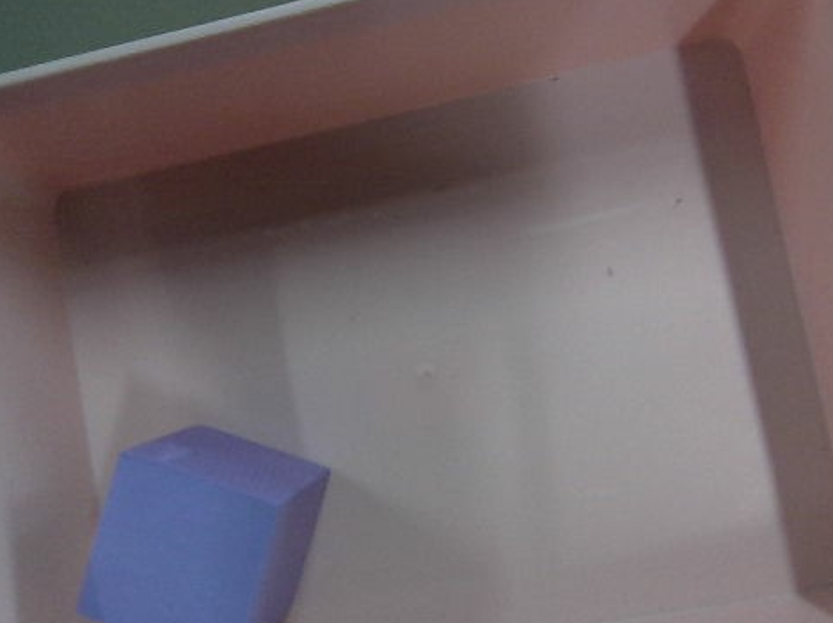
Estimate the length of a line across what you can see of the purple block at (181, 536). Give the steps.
Physical size ≈ 7.9 cm
Opposite edges: (103, 510), (299, 575)
Apparent size = √((299 − 103)² + (575 − 510)²) = 206 px
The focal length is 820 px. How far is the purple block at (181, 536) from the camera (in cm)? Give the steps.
Distance = focal length × physical size / apparent size = 820 × 7.9 / 206 = 31.4 cm
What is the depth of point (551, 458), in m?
0.34
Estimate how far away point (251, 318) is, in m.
0.35
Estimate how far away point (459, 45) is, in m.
0.30
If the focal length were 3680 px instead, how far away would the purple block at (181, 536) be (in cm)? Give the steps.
Distance = focal length × physical size / apparent size = 3680 × 7.9 / 206 = 141.1 cm
